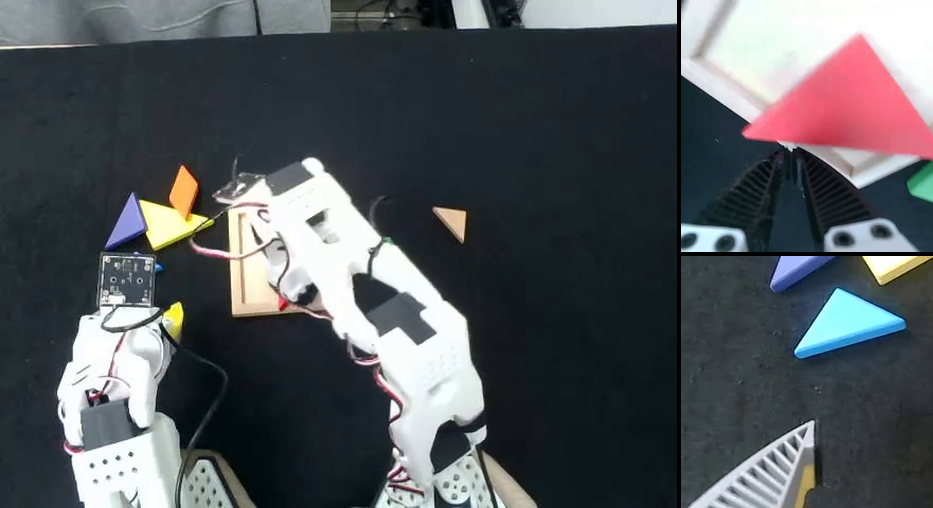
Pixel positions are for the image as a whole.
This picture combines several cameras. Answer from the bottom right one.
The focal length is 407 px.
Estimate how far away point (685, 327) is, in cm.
20.2
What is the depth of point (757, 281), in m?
0.200
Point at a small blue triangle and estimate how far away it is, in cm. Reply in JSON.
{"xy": [849, 323], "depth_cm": 17.0}
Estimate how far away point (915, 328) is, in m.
0.171
